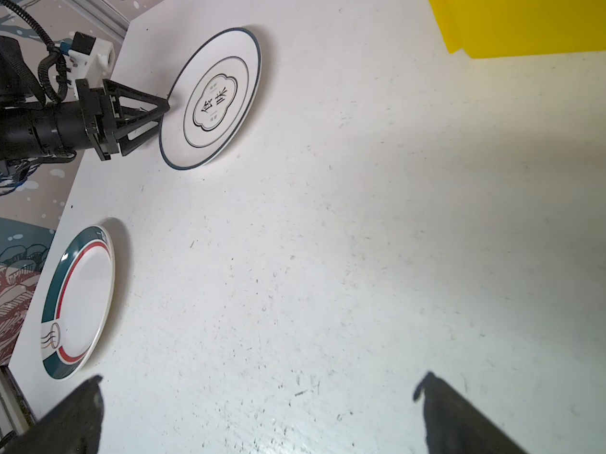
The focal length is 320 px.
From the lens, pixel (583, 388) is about seventeen centimetres away.
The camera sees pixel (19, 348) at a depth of fifty-four centimetres.
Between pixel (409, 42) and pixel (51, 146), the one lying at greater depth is pixel (51, 146).
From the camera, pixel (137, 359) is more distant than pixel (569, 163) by sixteen centimetres.
